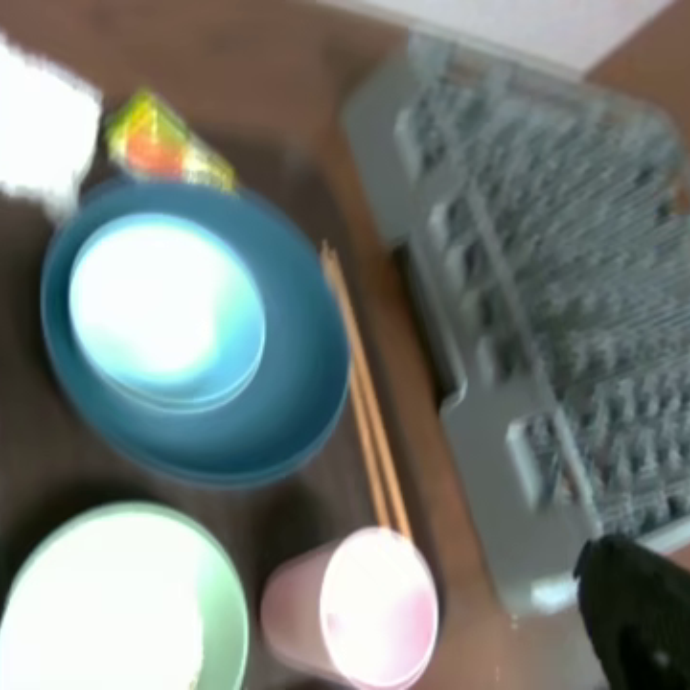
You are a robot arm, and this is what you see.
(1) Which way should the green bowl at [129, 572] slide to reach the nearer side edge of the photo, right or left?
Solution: left
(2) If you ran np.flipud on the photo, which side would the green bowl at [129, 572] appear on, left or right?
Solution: left
